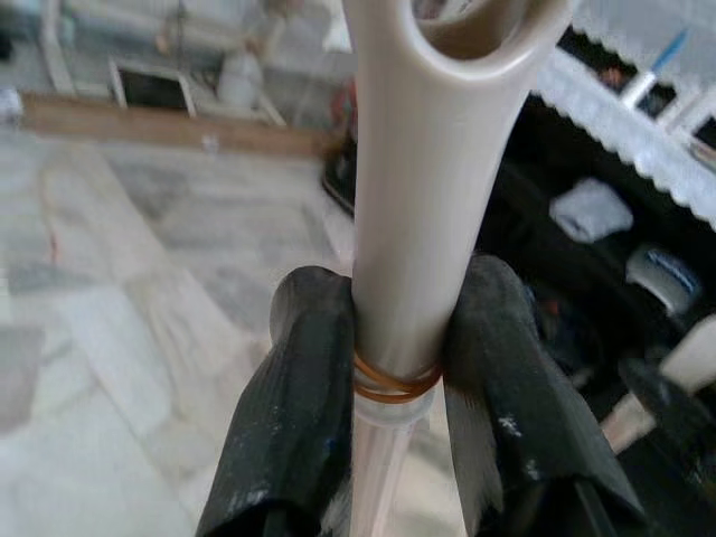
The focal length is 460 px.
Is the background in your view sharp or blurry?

Blurry

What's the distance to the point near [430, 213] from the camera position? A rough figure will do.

Close to 68 mm.

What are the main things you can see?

Black gripper fingers, cream tube, orange-brown band, marble-like floor, dark shelving with white scalloped trim

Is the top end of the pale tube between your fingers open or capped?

Open

